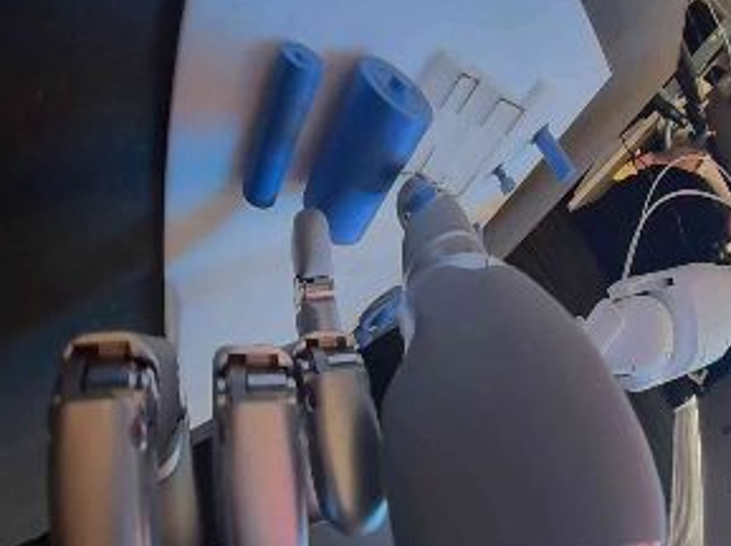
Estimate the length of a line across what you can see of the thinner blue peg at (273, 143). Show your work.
True size: about 4.8 cm
Opposite edges: (254, 202), (305, 49)
Size in the image = sqrt((305 - 254)^2 + (202 - 49)^2) = 161 px
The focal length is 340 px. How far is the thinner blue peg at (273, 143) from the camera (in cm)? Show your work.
Depth = focal length * true size / size in the image = 340 * 4.8 / 161 = 10.1 cm
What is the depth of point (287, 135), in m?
0.10
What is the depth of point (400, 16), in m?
0.11
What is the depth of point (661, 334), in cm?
30.3
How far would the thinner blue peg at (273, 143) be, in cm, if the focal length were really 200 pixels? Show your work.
Depth = focal length * true size / size in the image = 200 * 4.8 / 161 = 6.0 cm
